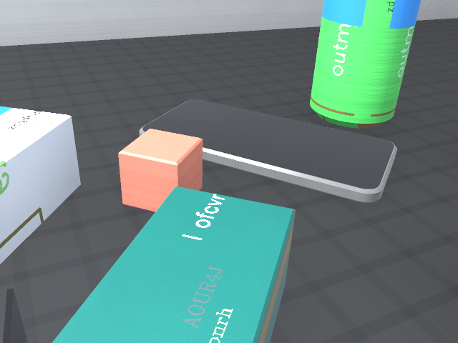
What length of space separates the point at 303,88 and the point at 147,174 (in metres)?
0.220

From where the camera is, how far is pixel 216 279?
0.122 meters

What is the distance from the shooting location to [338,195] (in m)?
0.228

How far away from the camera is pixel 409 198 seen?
0.232m

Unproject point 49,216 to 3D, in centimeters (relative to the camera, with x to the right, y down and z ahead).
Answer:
(-8.3, 2.1, 20.4)

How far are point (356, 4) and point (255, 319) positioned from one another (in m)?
0.222

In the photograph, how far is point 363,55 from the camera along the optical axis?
0.281 meters

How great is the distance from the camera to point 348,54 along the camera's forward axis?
284 mm

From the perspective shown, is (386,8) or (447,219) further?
(386,8)

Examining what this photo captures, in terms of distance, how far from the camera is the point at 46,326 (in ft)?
0.490

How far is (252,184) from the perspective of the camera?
23.7 centimetres

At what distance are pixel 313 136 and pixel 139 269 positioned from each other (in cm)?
17.6

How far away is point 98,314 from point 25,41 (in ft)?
1.525

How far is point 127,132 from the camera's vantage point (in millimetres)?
288

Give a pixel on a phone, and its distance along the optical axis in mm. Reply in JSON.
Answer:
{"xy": [285, 148], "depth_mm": 258}

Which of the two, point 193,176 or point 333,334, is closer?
point 333,334

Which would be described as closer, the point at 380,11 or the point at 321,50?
the point at 380,11

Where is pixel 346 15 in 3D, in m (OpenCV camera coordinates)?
(0.073, -0.097, 0.276)
